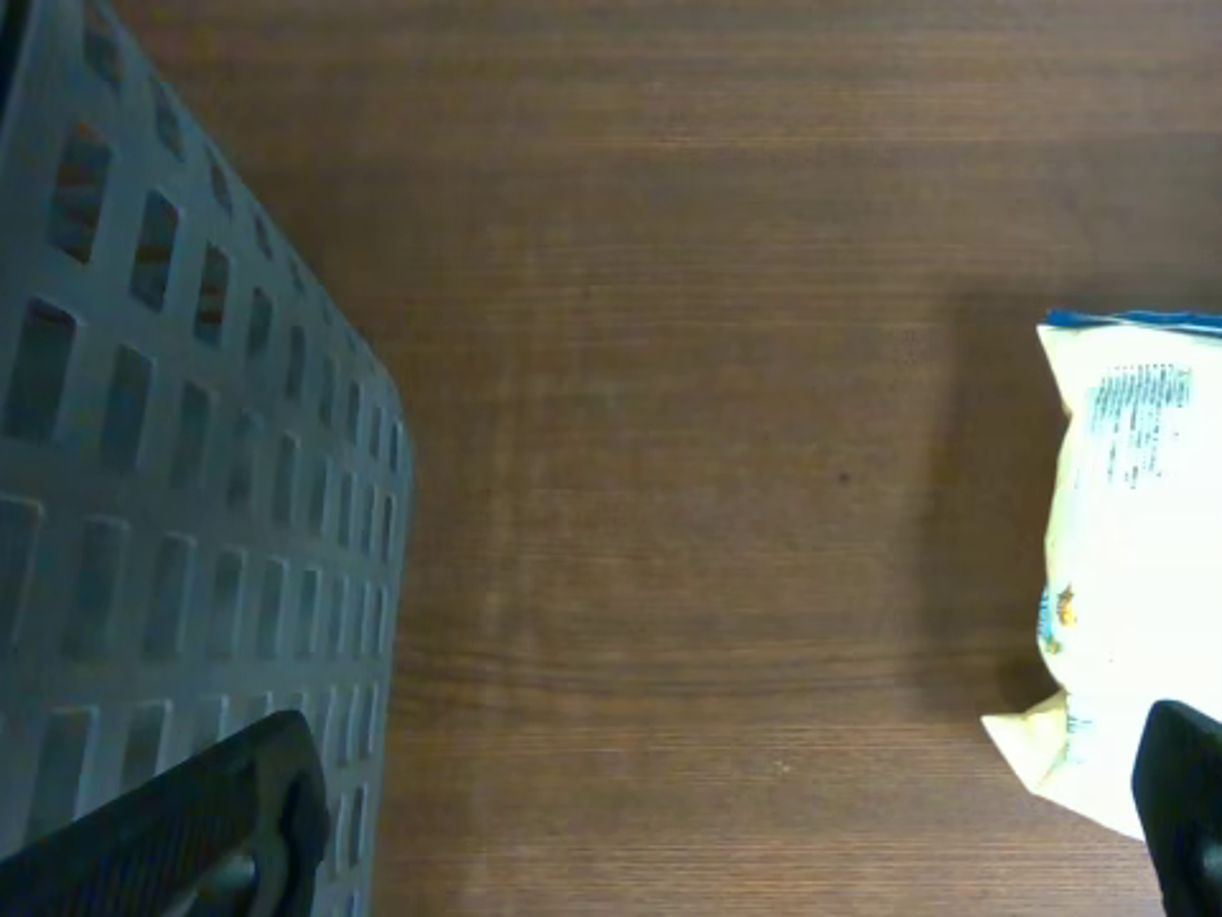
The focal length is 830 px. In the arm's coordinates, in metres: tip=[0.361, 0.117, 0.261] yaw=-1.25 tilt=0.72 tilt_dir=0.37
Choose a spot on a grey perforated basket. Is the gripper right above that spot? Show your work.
Grey perforated basket: at (166, 449)
Where the gripper would land: (760, 703)
Offset right in the picture ≈ -0.130 m
Offset up in the picture ≈ 0.057 m
Picture right, in the arm's axes = (cos(yaw), sin(yaw)) = (cos(-1.25), sin(-1.25)) = (0.315, -0.949)
Picture up, in the arm's axes = (-sin(yaw), cos(yaw)) = (0.949, 0.315)
Move = offset right · picture right + offset up · picture up = -0.130 · (0.315, -0.949) + 0.057 · (0.949, 0.315) = (0.013, 0.141) m
Target = tip + move = (0.361, 0.117) + (0.013, 0.141) = (0.374, 0.258) m
Distance to move = √(0.013² + 0.141²) = 0.142 m
Lined up (within 0.02 m)? 0.142 ≥ 0.02, so no
